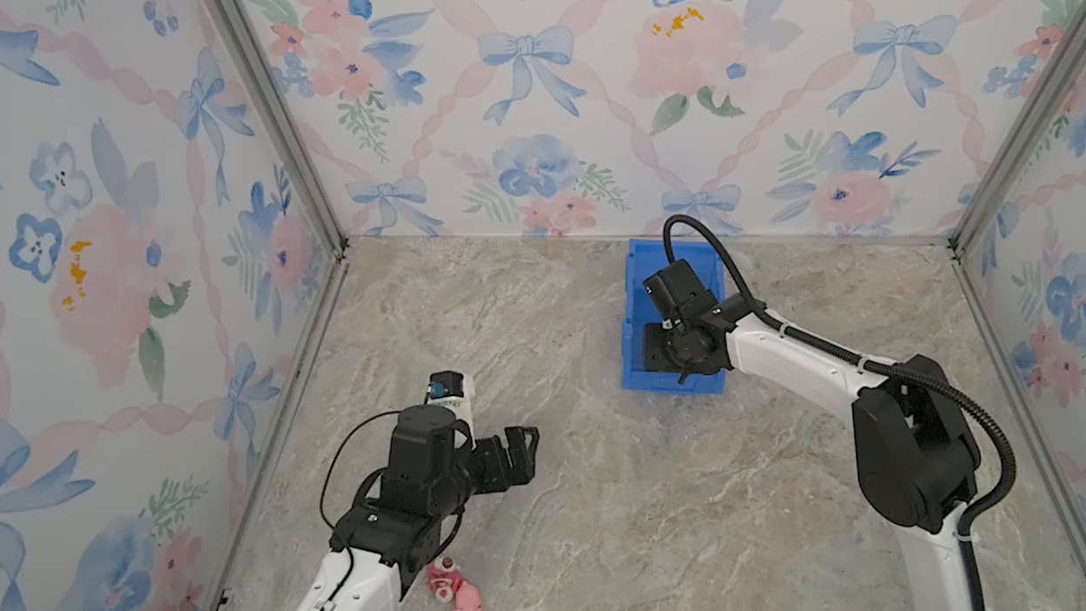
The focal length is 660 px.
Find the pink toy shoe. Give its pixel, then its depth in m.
(443, 578), 0.806 m
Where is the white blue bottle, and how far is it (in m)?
(448, 388), 0.742 m
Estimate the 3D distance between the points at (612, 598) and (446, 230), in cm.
73.9
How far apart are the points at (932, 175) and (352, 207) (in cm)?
103.8
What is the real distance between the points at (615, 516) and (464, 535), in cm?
20.6
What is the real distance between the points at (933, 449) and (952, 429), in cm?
2.4
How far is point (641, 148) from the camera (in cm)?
110.6
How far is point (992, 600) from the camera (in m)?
0.833
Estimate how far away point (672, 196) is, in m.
1.185
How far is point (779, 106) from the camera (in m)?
1.051
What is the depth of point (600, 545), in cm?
87.8
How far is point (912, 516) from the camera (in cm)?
55.6
